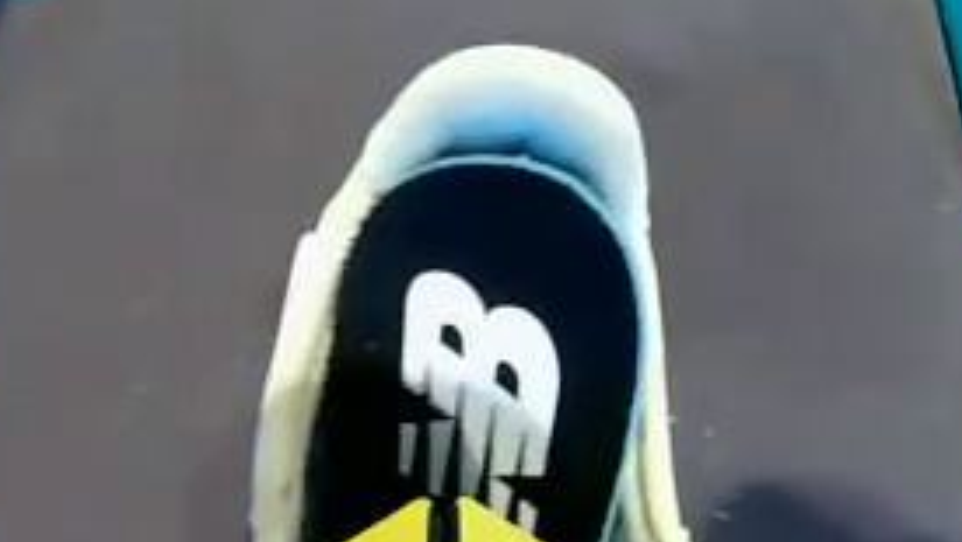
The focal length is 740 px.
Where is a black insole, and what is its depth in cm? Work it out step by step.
Location: (487, 302)
Opposite edges: (332, 353), (635, 384)
Size in the image = √((635 − 332)² + (384 − 353)²) = 305 px
Physical size ≈ 5.4 cm
Depth = focal length × physical size ÷ size in the image = 740 × 5.4 ÷ 305 = 13.1 cm
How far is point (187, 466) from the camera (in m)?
0.19
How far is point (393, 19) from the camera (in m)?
0.26
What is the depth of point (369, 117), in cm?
24.1
